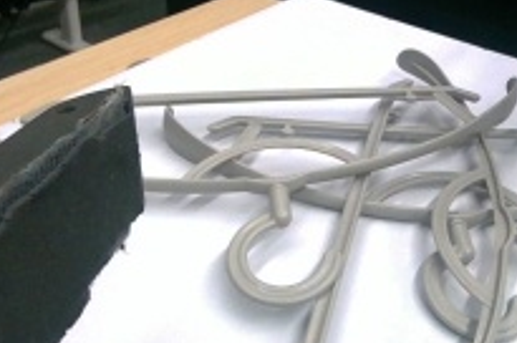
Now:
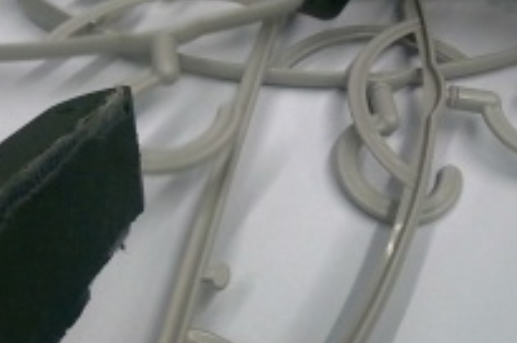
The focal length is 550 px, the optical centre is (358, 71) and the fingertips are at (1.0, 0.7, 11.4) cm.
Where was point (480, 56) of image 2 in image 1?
out of view
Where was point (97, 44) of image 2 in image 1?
[224, 184]
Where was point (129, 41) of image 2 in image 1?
[252, 184]
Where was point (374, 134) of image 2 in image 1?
[455, 261]
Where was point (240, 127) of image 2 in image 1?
[343, 249]
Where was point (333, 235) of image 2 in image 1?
out of view
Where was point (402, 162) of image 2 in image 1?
[480, 285]
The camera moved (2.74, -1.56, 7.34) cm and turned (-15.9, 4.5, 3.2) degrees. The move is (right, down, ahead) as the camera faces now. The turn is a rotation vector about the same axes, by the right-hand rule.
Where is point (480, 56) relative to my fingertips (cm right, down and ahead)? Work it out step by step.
Same point in image 1: out of view, so can't triangulate
Estimated depth ≈ 33.9 cm
Right of the camera = (x - centre x) * depth / focal length = (480 - 358) * 33.9 / 550 = 7.5 cm
Down from the camera = (y - centre y) * depth / focal length = (56 - 71) * 33.9 / 550 = -0.9 cm
Offset = (right, down, depth) - fingertips = (7.5, -0.9, 33.9) - (1.0, 0.7, 11.4) = (6.5, -1.6, 22.5) cm
Between the fingers? no
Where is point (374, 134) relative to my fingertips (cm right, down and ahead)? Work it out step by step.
Same point in image 1: (455, 261)
Lens distortion: small
Corrected for the turn = (455, 261) rotated by (15.9, -4.5, -3.2) degrees = (413, 96)
Shift in x = 413 - 374 = 39 px
Pixels from centre = 413 - 358 = 55 px
Depth = (focal length * move right - pixels from centre * move ahead) / shift = (550 * 2.74 - 55 * 7.34) / 39 = (1507 - 403.7) / 39 = 1103.3 / 39 = 28.3 cm
Right of the camera = (x - centre x) * depth / focal length = (374 - 358) * 28.3 / 550 = 0.8 cm
Down from the camera = (y - centre y) * depth / focal length = (134 - 71) * 28.3 / 550 = 3.2 cm
Offset = (right, down, depth) - fingertips = (0.8, 3.2, 28.3) - (1.0, 0.7, 11.4) = (-0.2, 2.5, 16.9) cm
Between the fingers? no
